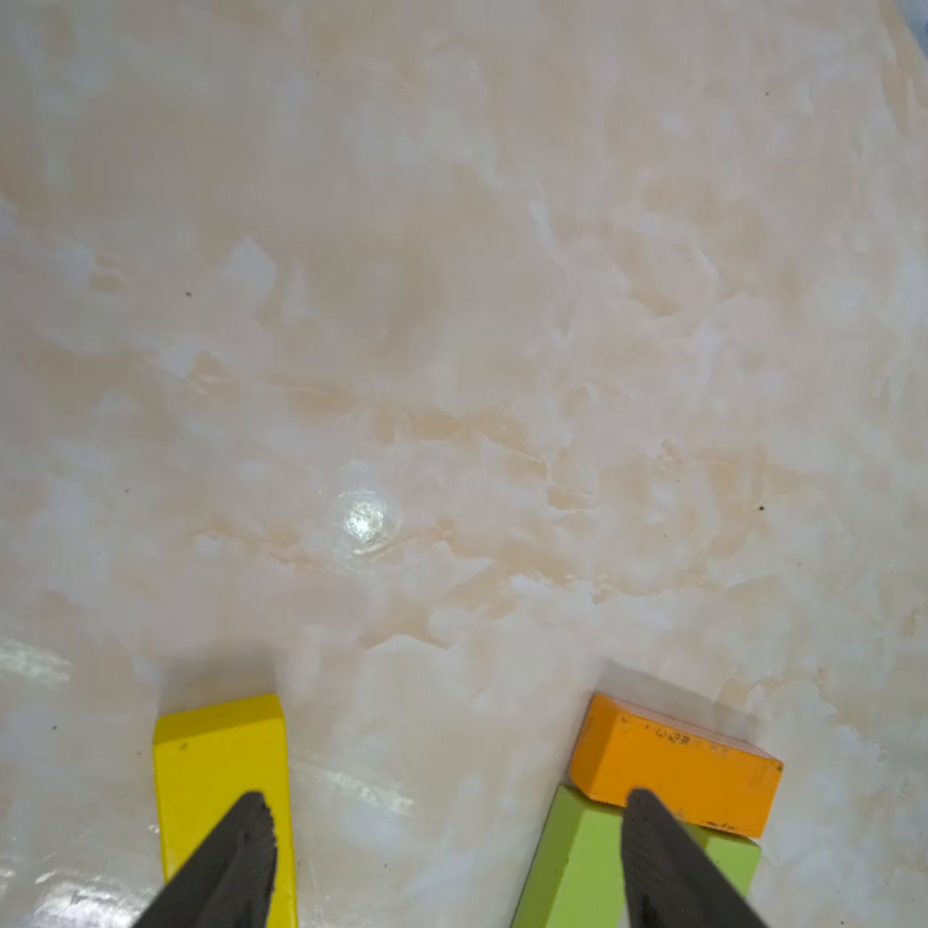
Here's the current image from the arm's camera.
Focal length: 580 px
how far do I still have to push forward to be even with the yellow block seen at x=221, y=746
Roughly is fine.
=> Around 36 millimetres
How far are the fingers' ends from the orange block seen at x=706, y=771? Roughly is fine.
=> Around 144 millimetres
Within 28 millimetres, is the end effector aimed at the yellow block seen at x=221, y=746?
=> No
